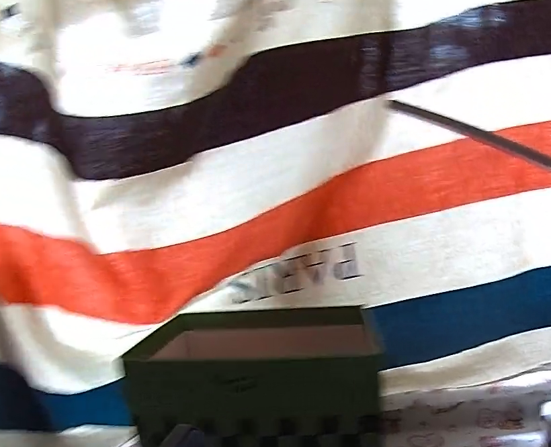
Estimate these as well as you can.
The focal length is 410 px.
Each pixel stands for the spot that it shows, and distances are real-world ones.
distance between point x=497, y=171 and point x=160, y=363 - 0.320 m
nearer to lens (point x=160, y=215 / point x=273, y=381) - point x=273, y=381
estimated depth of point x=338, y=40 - 0.312 m
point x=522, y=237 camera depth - 0.334 m
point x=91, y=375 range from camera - 0.314 m
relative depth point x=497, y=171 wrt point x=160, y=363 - 0.094 m
